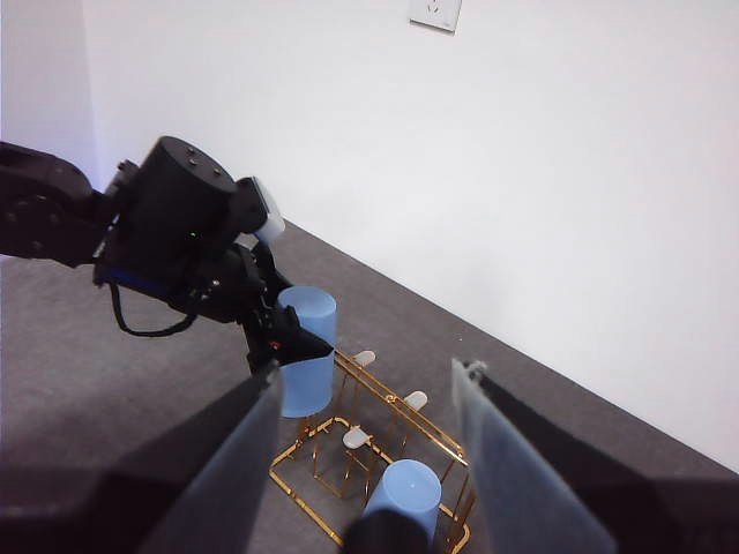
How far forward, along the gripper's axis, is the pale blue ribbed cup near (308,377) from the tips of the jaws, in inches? 12 inches forward.
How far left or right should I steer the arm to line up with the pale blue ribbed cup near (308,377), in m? It's 0.06 meters left.
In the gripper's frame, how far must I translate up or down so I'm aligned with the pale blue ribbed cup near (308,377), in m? The gripper should go 0.19 meters down.
